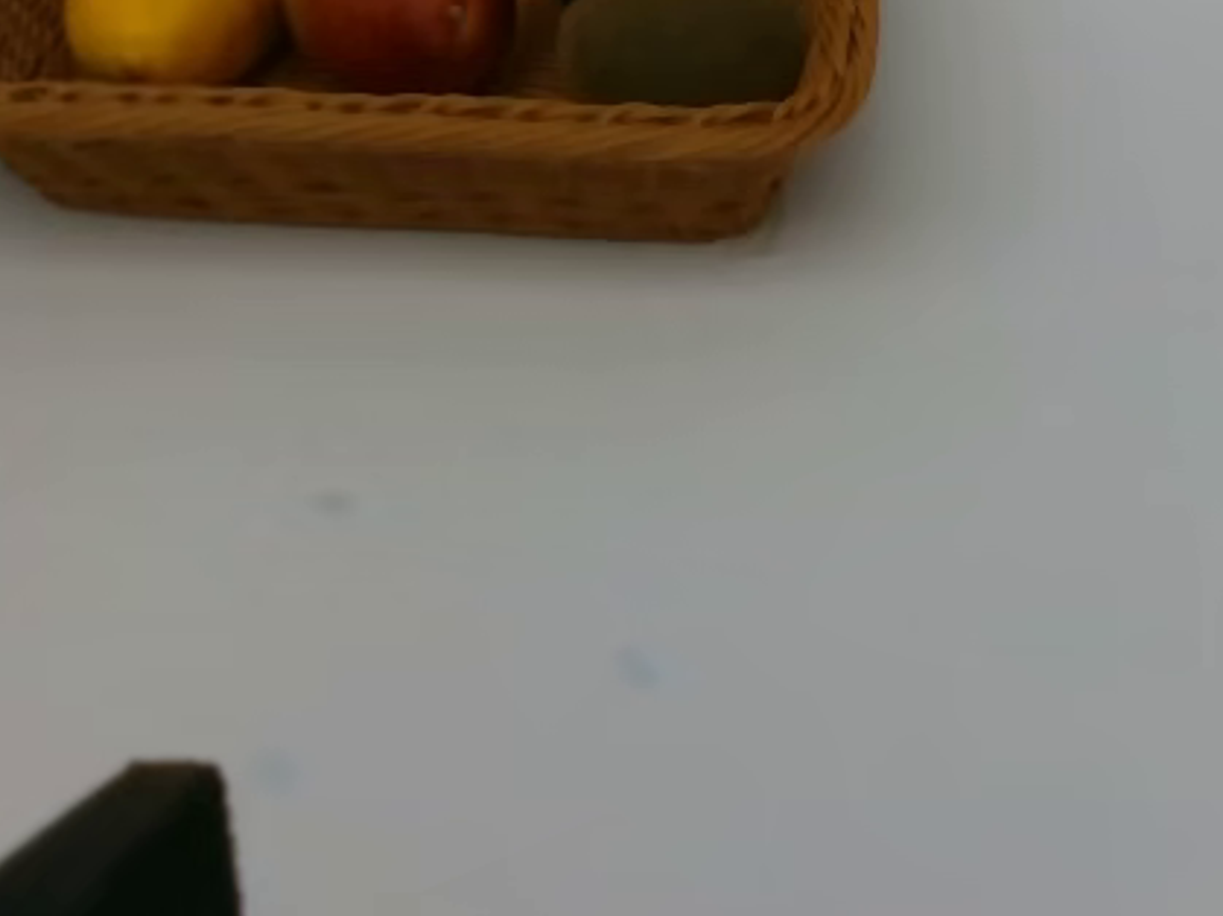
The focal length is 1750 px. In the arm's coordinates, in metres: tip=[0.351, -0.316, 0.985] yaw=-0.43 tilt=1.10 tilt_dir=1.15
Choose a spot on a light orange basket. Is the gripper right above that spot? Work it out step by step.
Light orange basket: pixel (386, 161)
Going straight down, the gripper lands: below the picture
Error right in the picture ~ -0.124 m
Error up in the picture ~ 0.332 m
Picture right, in the arm's axes = (cos(yaw), sin(yaw)) = (cos(-0.43), sin(-0.43)) = (0.909, -0.417)
Picture up, in the arm's axes = (-sin(yaw), cos(yaw)) = (0.417, 0.909)
Move = error right * picture right + error up * picture up = -0.124 * (0.909, -0.417) + 0.332 * (0.417, 0.909) = (0.026, 0.353) m
New position = tip + move = (0.351, -0.316) + (0.026, 0.353) = (0.377, 0.037) m
Length of the move = sqrt(0.026**2 + 0.353**2) = 0.354 m
Lined up (within 0.02 m)? 0.354 >= 0.02, so no
